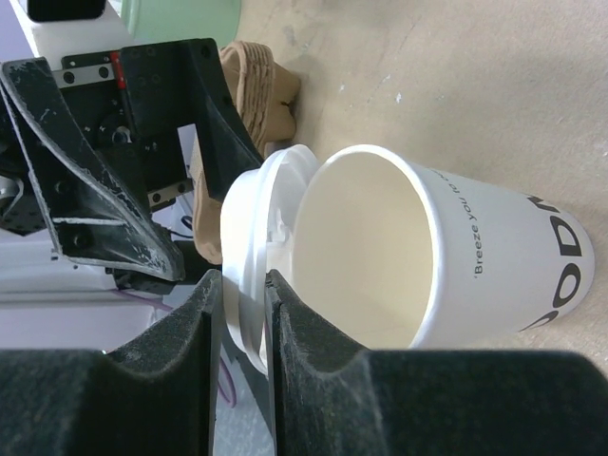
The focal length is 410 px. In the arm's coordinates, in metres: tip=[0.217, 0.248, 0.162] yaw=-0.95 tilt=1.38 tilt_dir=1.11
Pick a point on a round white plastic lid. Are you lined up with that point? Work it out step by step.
Round white plastic lid: pixel (245, 237)
Spot straight below the gripper: (520, 282)
Offset right in the picture ≈ 0.010 m, after correcting for the viewing angle (in raw pixels, the point is left of the landing spot)
Offset up in the picture ≈ 0.012 m
Picture right, in the arm's axes = (cos(yaw), sin(yaw)) = (cos(-0.95), sin(-0.95)) = (0.582, -0.813)
Picture up, in the arm's axes = (-sin(yaw), cos(yaw)) = (0.813, 0.582)
Move = offset right · picture right + offset up · picture up = 0.010 · (0.582, -0.813) + 0.012 · (0.813, 0.582) = (0.016, -0.001) m
Goal = tip + move = (0.217, 0.248) + (0.016, -0.001) = (0.233, 0.247) m
Distance to move = √(0.016² + (-0.001)²) = 0.016 m
Lined up (within 0.02 m)? 0.016 < 0.02, so yes
